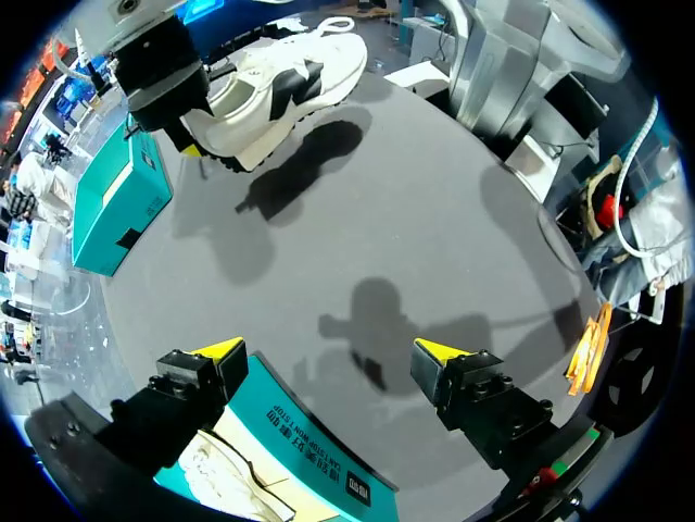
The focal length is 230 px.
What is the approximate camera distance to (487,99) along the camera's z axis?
1.574ft

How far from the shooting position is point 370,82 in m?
0.46

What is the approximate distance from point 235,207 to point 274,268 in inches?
5.82

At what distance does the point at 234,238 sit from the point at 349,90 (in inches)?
12.07

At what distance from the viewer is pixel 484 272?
334mm

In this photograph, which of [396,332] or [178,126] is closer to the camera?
[178,126]

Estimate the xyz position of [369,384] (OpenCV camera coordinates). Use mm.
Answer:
(44, 185, 307)

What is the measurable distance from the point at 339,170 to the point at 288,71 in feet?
0.69

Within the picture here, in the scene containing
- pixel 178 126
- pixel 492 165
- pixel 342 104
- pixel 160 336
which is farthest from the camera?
pixel 342 104

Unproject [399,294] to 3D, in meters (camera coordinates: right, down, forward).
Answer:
(0.088, 0.051, 0.337)

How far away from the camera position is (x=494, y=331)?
310mm

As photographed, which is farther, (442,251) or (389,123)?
(389,123)

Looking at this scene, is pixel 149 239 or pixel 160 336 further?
pixel 149 239

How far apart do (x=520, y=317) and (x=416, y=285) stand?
21.8 centimetres

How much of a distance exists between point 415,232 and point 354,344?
200 mm

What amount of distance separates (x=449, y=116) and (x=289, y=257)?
0.47m

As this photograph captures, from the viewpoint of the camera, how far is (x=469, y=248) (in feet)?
1.13

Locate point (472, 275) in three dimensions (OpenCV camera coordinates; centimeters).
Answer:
(21.8, 2.5, 33.4)

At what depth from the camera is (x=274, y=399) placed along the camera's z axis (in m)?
0.27

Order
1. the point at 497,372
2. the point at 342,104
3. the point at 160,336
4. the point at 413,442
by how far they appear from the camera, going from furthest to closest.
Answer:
the point at 342,104
the point at 160,336
the point at 413,442
the point at 497,372

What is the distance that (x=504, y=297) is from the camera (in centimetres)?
32.1

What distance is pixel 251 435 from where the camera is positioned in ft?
0.56

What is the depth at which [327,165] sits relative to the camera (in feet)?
1.31
